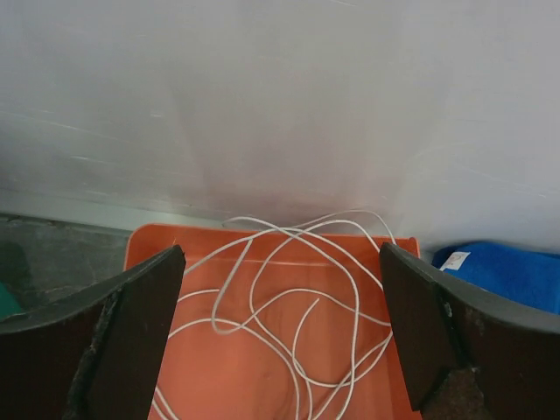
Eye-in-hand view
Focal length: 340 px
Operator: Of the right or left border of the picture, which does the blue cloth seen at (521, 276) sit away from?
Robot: Left
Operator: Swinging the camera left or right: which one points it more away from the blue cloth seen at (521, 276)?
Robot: Left
